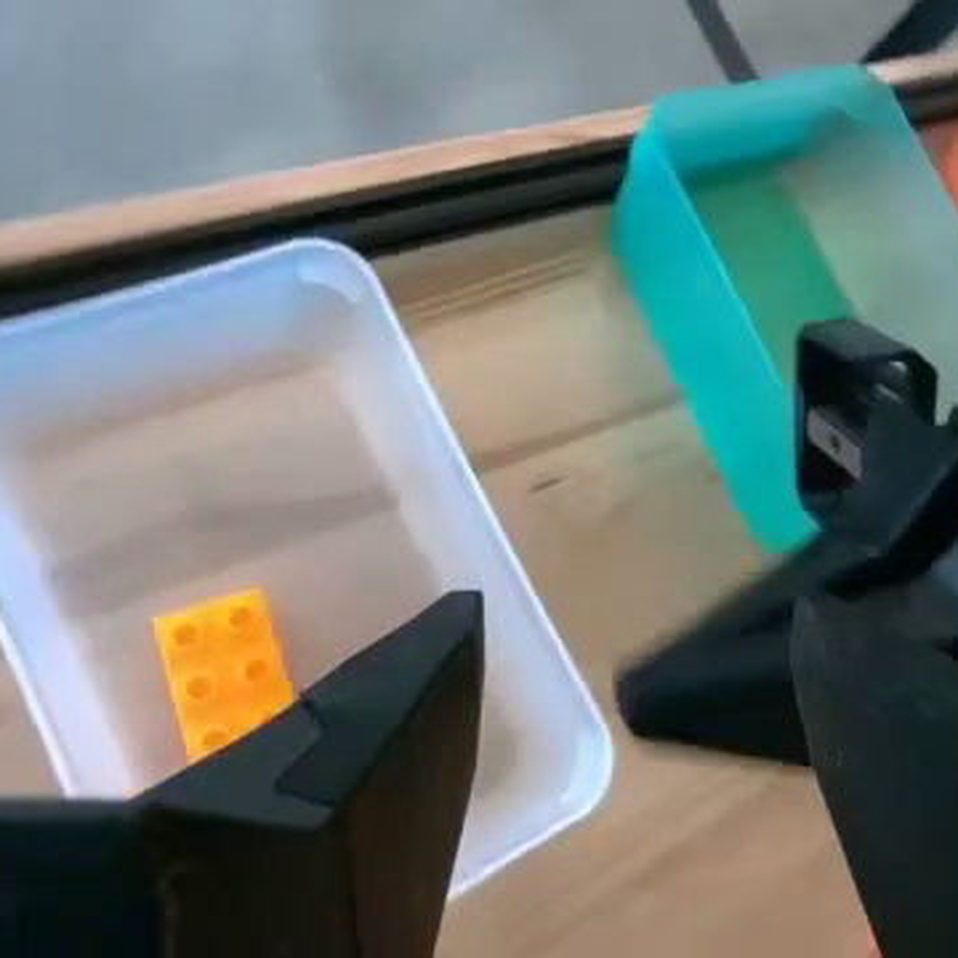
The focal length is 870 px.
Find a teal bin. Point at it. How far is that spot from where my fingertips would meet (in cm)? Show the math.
Where the fingertips would meet: pixel (654, 637), depth ≈ 11.0 cm
Teal bin: pixel (786, 227), depth ≈ 41.3 cm
Ahead = object depth - fingertip depth = 41.3 - 11.0 = 30.3 cm
Right of the fingertips ≈ 9.2 cm
Down from the fingertips ≈ -14.4 cm
Straight-line distance = sqrt(ahead^2 + right^2 + down^2) = sqrt(30.3^2 + 9.2^2 + (-14.4)^2) = 34.8 cm
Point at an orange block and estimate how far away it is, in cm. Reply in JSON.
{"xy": [224, 663], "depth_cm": 25.9}
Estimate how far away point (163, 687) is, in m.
0.270
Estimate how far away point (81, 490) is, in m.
0.278
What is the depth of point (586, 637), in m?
0.322
